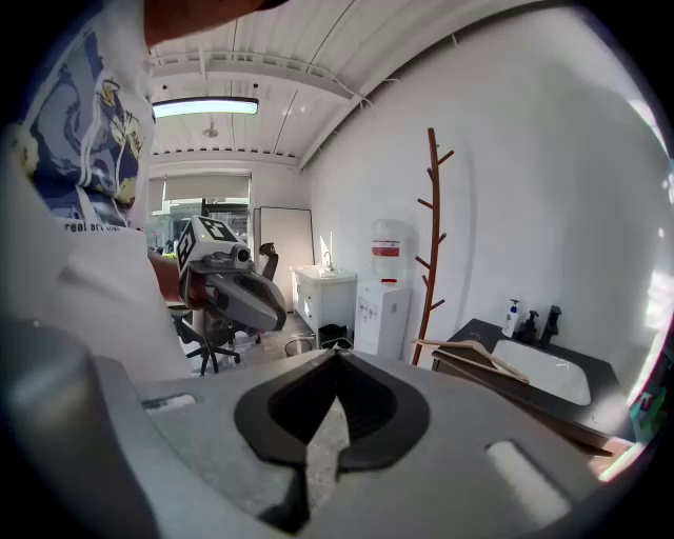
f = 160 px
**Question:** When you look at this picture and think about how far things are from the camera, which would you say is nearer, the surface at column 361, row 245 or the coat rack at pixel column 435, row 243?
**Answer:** the coat rack at pixel column 435, row 243

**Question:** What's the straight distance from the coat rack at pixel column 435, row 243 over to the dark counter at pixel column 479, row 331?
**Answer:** 0.47 meters

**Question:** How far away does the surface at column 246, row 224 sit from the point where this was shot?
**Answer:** 2.85 meters

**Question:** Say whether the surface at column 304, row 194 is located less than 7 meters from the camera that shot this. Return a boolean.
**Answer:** true

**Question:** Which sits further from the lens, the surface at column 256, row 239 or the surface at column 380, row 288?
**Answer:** the surface at column 256, row 239

